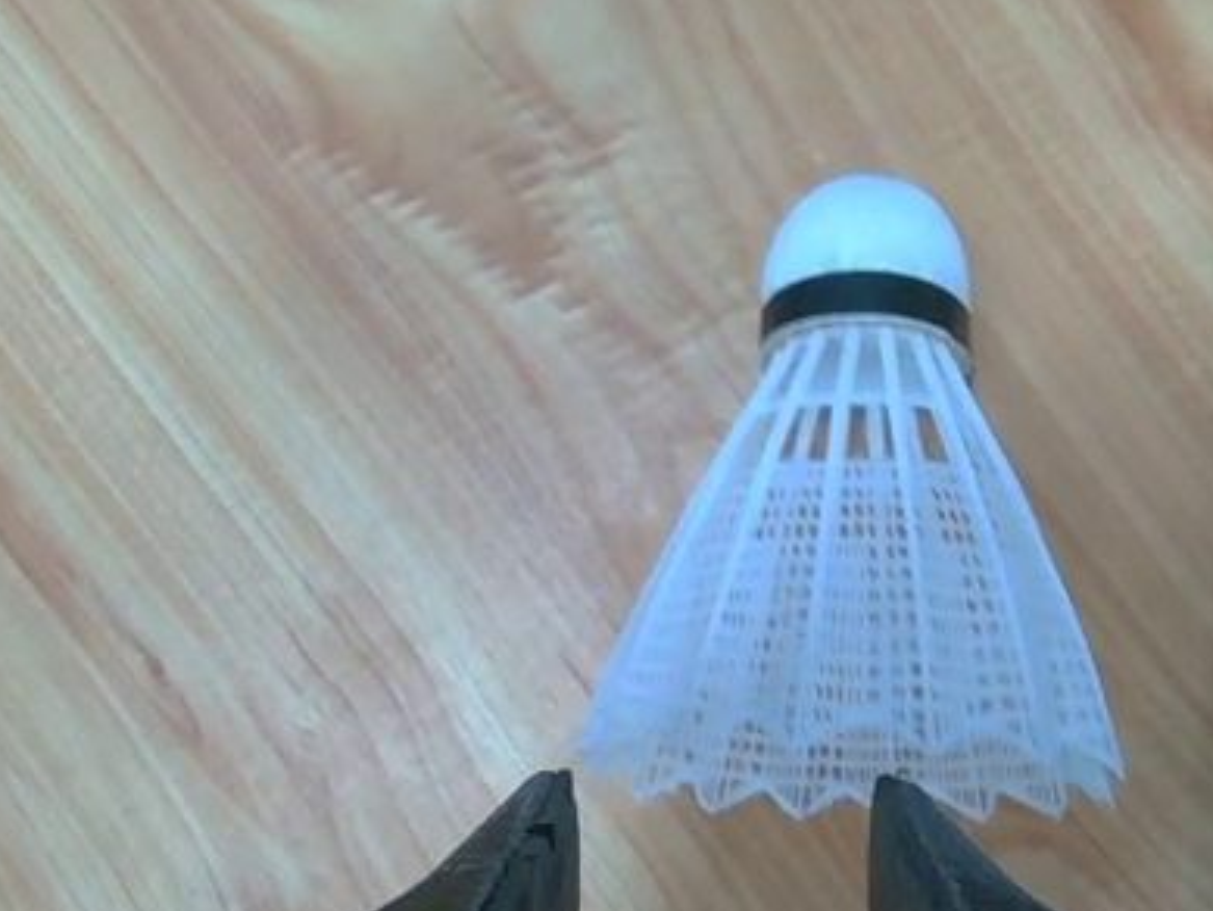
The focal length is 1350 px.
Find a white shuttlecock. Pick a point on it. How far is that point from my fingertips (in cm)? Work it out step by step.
Where the fingertips would meet: at (720, 805), depth ≈ 14.9 cm
White shuttlecock: at (849, 647), depth ≈ 14.7 cm
Ahead = object depth − fingertip depth = 14.7 − 14.9 = -0.2 cm
Right of the fingertips ≈ 1.4 cm
Down from the fingertips ≈ -1.7 cm
Total distance = √(ahead² + right² + down²) = √((-0.2)² + 1.4² + (-1.7)²) = 2.2 cm
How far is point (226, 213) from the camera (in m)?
0.189
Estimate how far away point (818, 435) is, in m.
0.156
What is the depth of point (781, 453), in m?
0.153
